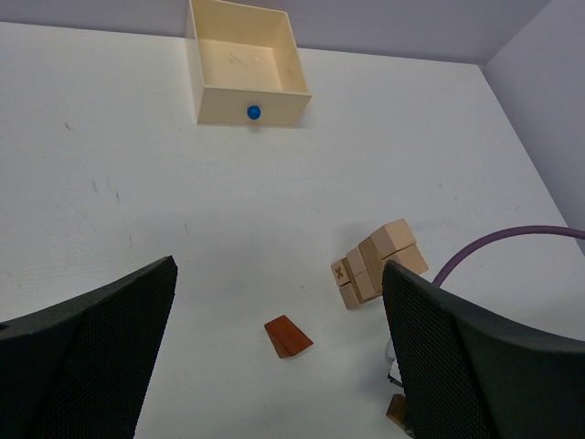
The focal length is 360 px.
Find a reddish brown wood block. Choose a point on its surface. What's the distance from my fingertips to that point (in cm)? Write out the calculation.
Where the fingertips would meet: pixel (276, 264), depth ≈ 14.9 cm
Reddish brown wood block: pixel (289, 340), depth ≈ 39.8 cm
Forward = object depth − fingertip depth = 39.8 − 14.9 = 24.9 cm
Right of the fingertips ≈ 0.4 cm
Down from the fingertips ≈ 11.5 cm
Distance = √(forward² + right² + down²) = √(24.9² + 0.4² + 11.5²) = 27.4 cm
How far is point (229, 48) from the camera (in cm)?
56.8
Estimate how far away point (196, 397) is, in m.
0.369
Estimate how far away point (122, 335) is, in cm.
10.3
